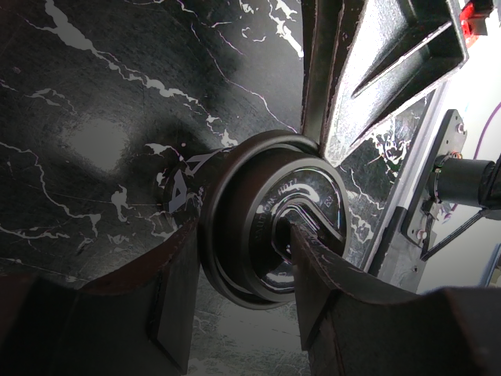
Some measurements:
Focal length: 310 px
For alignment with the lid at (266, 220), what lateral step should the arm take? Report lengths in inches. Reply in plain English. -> The lateral move that lines the hand up with the lid at (266, 220) is 0.3 inches to the right.
